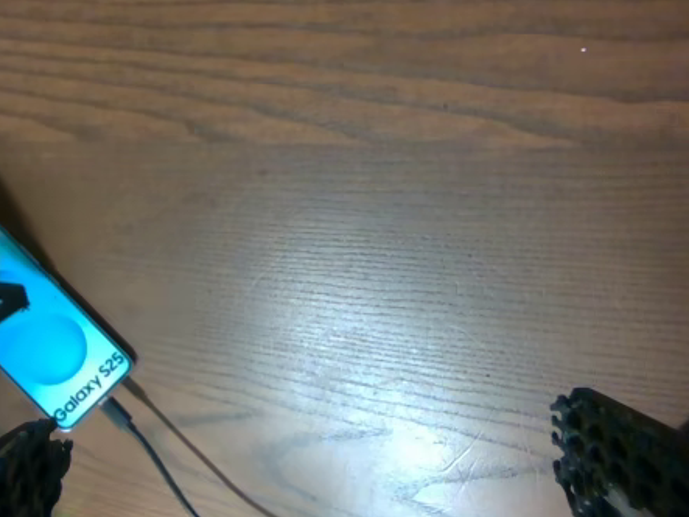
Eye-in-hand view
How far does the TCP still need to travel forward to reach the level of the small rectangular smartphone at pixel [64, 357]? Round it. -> 22 cm.
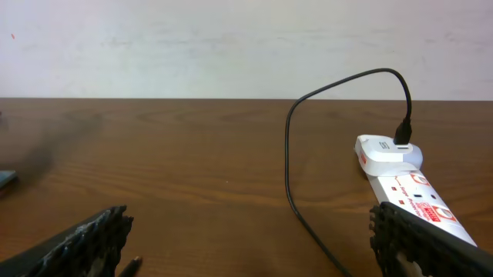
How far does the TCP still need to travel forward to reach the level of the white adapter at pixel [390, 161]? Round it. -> 20 cm.
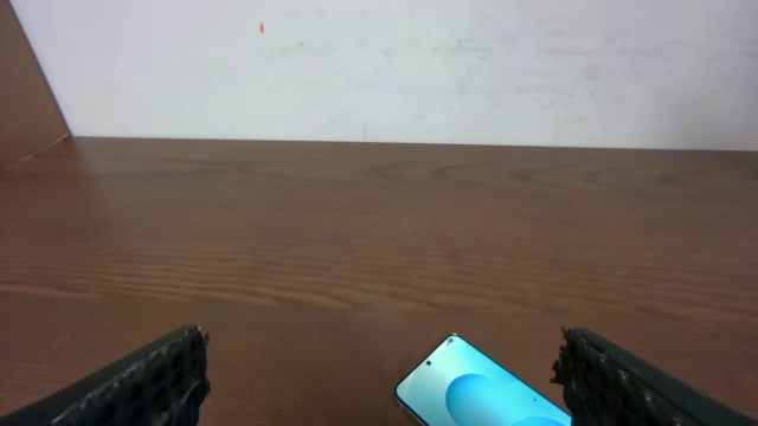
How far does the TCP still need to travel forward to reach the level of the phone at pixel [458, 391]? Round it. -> 10 cm.
